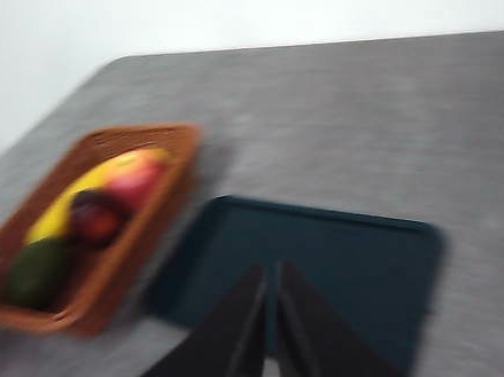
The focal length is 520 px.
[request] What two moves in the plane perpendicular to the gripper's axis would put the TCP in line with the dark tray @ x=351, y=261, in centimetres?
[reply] The in-plane displacement from the gripper axis to the dark tray @ x=351, y=261 amounts to 7.6 centimetres right and 19.1 centimetres down.
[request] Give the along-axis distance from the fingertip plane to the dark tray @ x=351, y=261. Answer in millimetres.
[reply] 303 millimetres.
